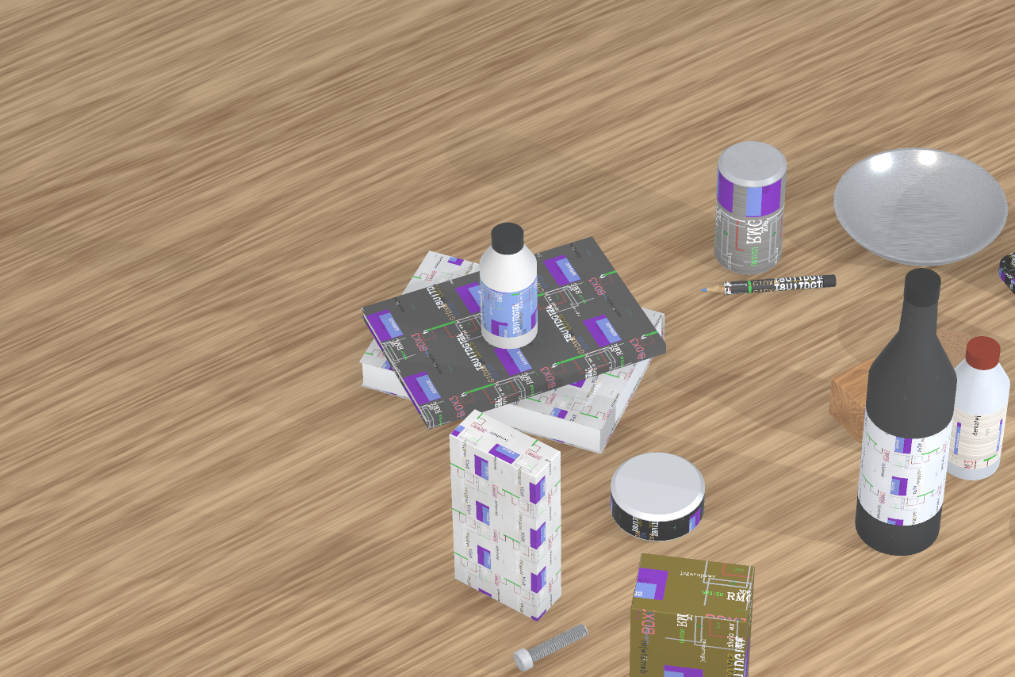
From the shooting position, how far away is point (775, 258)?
10.049 ft

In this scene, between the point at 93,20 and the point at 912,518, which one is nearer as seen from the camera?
the point at 912,518

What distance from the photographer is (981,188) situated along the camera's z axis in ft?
10.229

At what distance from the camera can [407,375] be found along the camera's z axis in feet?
9.548

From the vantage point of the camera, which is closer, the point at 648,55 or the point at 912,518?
the point at 912,518

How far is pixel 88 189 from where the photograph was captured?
124.93 inches

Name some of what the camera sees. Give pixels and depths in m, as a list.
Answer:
- can (749, 207): 3.000 m
- book (492, 376): 2.907 m

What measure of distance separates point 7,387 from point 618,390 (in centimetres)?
57.9

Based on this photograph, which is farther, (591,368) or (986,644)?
(591,368)

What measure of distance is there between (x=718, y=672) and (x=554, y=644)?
0.196 meters

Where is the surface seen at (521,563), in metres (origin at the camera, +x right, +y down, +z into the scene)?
(0.012, 0.194, 2.710)

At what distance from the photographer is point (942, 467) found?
8.995 ft

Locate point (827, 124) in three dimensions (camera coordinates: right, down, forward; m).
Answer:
(0.329, -0.221, 3.229)

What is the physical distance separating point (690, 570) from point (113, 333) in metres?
0.727

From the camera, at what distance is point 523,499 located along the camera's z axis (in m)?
2.651

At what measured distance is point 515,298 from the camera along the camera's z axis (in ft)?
9.479

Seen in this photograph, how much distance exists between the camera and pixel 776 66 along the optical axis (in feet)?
10.819

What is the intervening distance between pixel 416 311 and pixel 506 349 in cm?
10.1
